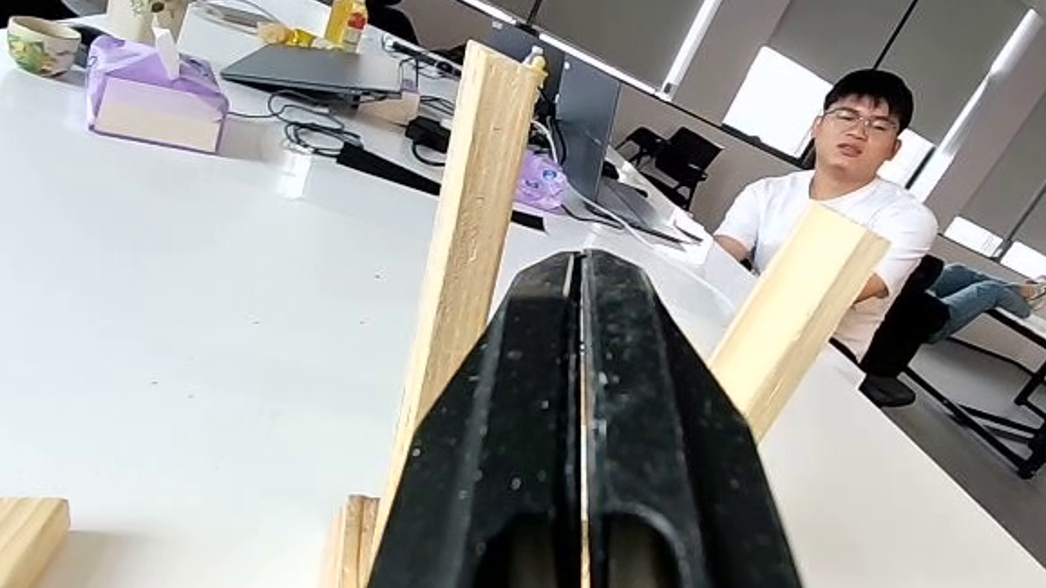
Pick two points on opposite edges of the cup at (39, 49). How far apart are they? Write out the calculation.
Real size ≈ 5.3 cm
Edge pixels: (34, 73), (47, 20)
Apparent size = sqrt((47 - 34)^2 + (73 - 20)^2) = 55 px
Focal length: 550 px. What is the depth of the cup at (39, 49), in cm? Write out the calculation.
Depth = focal length * real size / apparent size = 550 * 5.3 / 55 = 53.0 cm
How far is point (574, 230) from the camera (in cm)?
85.0
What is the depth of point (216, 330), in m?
0.334
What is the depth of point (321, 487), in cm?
27.2
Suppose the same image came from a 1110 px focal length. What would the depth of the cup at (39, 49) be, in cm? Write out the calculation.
Depth = focal length * real size / apparent size = 1110 * 5.3 / 55 = 107.0 cm
